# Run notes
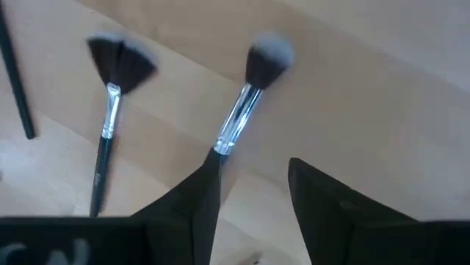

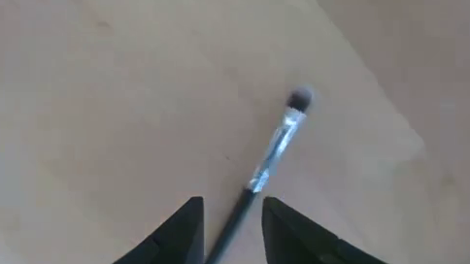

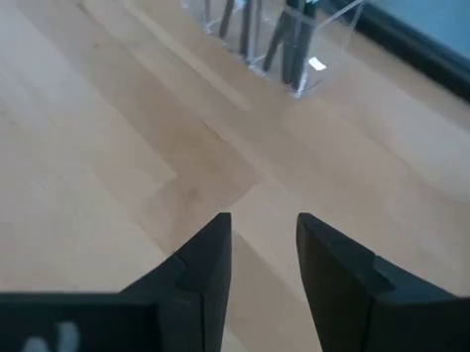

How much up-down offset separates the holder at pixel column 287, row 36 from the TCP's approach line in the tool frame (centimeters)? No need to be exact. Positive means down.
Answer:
-7
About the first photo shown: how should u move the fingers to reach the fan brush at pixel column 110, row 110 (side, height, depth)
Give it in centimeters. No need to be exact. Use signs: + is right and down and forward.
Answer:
(-10, -1, 8)
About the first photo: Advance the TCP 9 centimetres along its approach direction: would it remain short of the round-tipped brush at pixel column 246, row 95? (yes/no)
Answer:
No
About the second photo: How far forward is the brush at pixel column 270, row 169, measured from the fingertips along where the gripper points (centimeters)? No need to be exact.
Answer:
5
